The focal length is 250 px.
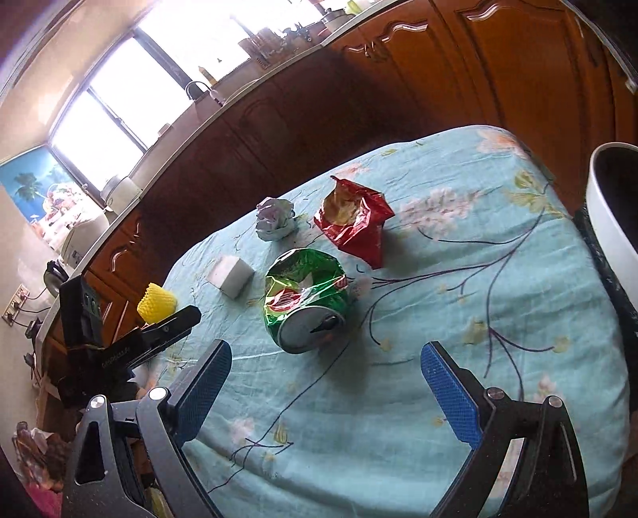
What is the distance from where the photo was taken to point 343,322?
0.179m

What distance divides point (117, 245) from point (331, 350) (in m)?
1.176

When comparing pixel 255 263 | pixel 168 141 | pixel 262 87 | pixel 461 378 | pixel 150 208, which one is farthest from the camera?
pixel 168 141

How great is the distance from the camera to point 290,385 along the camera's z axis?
187 mm

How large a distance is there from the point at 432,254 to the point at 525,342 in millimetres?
103

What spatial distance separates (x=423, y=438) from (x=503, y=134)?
0.331 m

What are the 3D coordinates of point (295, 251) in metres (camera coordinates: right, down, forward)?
(-0.025, -0.019, 0.223)

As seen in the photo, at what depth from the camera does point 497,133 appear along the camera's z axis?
0.212 meters

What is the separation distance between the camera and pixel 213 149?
115.1 centimetres

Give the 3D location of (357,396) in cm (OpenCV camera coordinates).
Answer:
(2.3, 8.5, 15.2)

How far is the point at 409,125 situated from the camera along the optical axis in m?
1.002

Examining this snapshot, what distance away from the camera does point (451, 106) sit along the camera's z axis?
2.122 feet

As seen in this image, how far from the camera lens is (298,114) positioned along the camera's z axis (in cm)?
117.0

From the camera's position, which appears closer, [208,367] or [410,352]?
[208,367]

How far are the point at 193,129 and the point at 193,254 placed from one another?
1401 millimetres

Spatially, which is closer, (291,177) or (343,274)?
(343,274)

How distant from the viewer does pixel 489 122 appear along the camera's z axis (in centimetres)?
54.4
